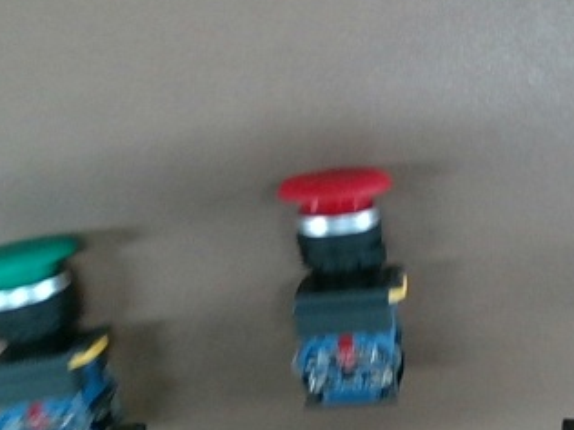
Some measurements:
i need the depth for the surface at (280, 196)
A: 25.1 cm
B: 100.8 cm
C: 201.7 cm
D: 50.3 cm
A
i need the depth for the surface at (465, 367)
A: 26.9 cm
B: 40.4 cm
A
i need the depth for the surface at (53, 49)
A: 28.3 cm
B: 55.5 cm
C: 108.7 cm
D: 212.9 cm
A
